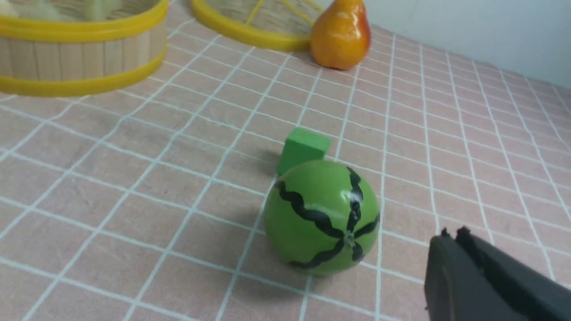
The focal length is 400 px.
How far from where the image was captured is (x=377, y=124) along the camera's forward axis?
1.550 ft

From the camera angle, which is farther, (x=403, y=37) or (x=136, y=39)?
(x=403, y=37)

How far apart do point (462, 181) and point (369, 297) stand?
0.199 m

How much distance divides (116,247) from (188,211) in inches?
2.21

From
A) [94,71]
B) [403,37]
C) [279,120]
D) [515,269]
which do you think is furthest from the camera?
[403,37]

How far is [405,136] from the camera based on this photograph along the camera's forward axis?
465 mm

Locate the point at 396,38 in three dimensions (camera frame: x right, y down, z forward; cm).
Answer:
(18.2, -23.1, 72.1)

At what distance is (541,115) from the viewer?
602mm

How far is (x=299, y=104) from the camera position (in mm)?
468

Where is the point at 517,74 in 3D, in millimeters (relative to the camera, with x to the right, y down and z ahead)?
(397, -167, 722)

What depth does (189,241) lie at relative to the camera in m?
0.284

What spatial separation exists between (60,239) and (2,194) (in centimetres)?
5.9

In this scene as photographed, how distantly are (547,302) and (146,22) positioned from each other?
41.1cm

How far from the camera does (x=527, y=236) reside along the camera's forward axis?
14.59 inches

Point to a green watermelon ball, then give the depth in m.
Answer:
(320,216), 0.238 m

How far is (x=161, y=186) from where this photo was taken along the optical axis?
0.320 metres

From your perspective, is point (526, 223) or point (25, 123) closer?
point (25, 123)

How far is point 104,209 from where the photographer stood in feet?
0.951
